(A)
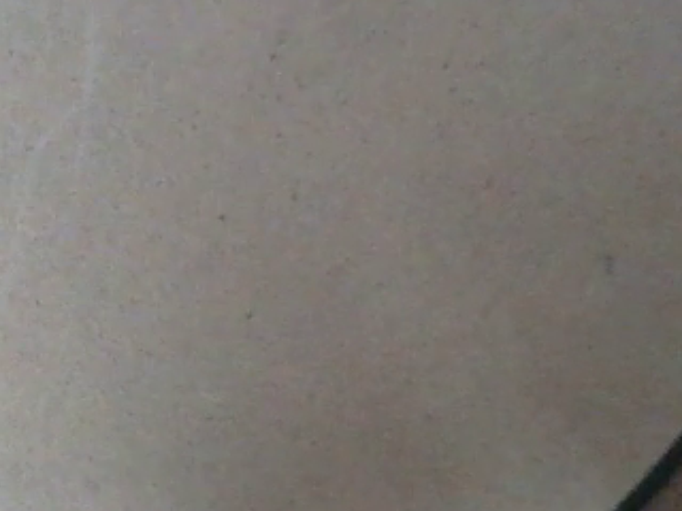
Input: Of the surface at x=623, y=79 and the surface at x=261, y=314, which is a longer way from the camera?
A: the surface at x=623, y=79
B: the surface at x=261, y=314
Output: B
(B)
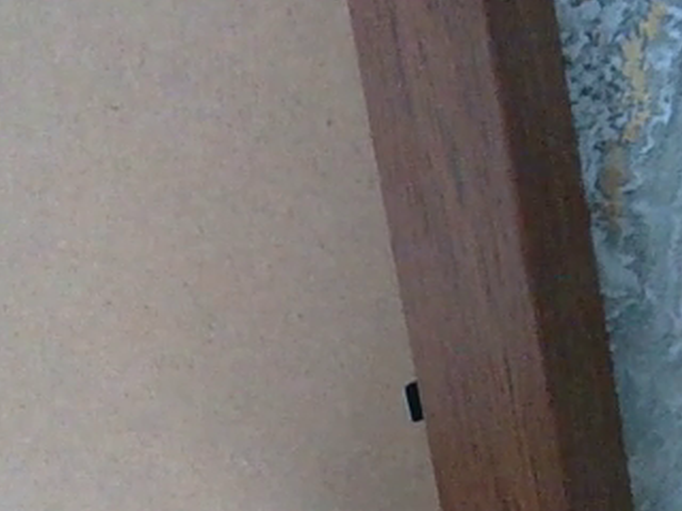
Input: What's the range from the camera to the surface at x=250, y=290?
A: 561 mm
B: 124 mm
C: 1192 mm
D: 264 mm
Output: B
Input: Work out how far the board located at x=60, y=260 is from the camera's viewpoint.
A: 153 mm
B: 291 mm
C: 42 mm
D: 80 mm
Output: A
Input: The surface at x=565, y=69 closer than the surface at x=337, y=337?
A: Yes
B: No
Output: A
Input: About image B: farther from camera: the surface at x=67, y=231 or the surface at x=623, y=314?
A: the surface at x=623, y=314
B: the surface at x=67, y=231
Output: B
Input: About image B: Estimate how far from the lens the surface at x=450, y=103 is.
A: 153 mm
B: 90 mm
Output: B
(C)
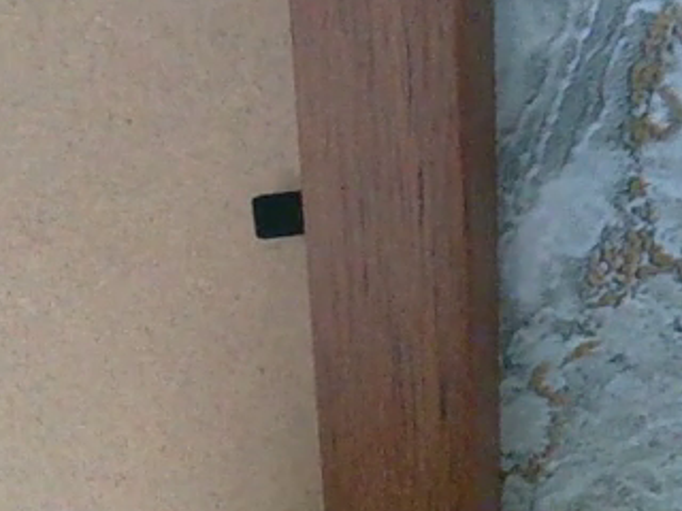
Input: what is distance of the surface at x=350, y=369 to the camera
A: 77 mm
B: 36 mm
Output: A
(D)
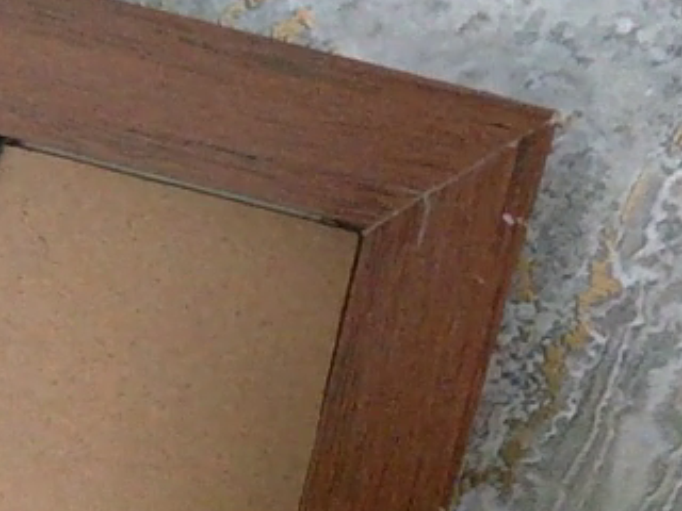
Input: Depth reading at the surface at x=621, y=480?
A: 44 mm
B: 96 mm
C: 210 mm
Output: B
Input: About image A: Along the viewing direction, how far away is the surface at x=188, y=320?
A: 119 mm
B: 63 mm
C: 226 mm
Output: A
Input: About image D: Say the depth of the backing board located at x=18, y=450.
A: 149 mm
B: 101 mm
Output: B
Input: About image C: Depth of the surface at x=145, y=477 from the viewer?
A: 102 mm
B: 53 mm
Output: A
